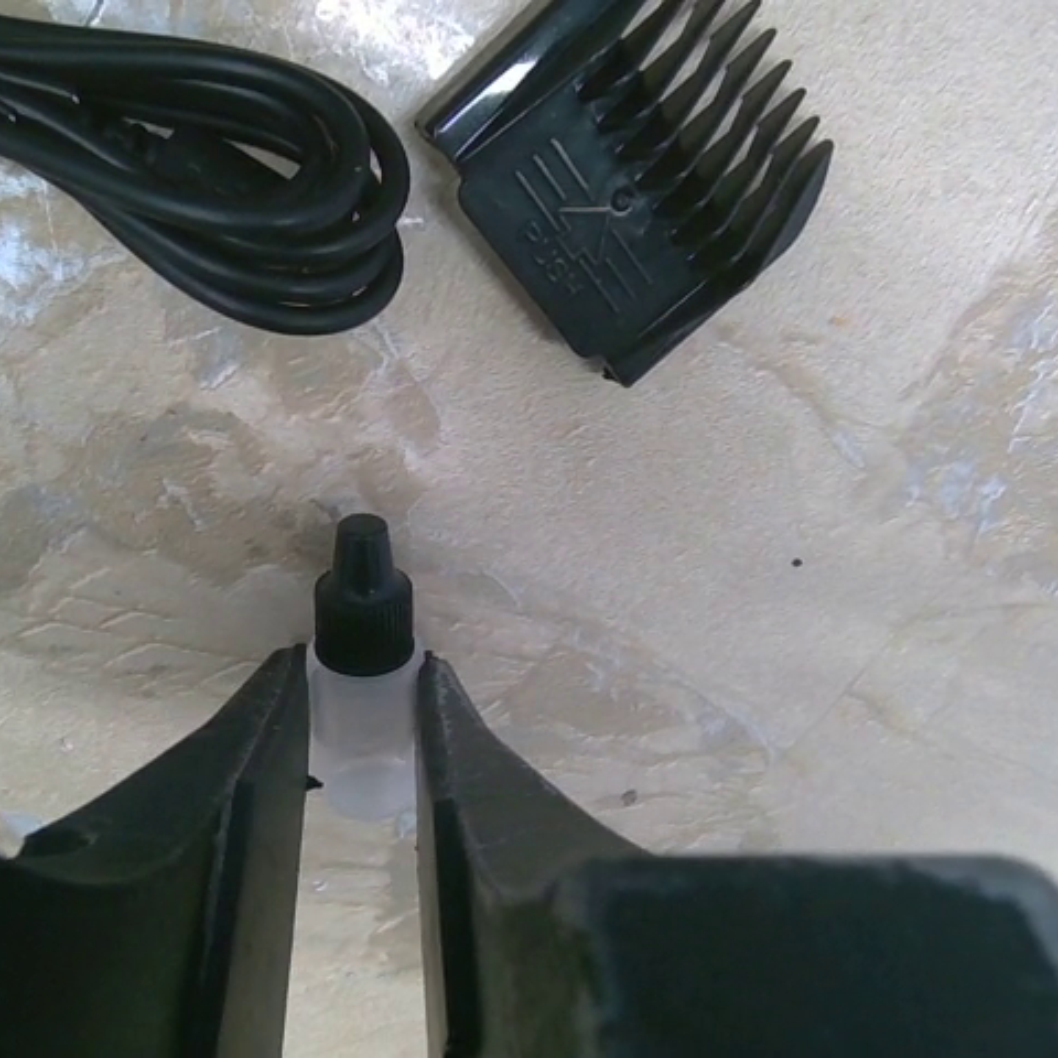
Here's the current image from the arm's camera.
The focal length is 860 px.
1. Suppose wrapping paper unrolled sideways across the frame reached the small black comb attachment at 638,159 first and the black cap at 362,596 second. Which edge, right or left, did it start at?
Right
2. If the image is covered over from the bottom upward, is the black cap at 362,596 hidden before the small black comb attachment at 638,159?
Yes
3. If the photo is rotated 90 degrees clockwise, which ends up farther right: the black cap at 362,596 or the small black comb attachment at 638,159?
The small black comb attachment
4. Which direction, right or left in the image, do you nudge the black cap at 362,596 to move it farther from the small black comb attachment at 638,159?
Left
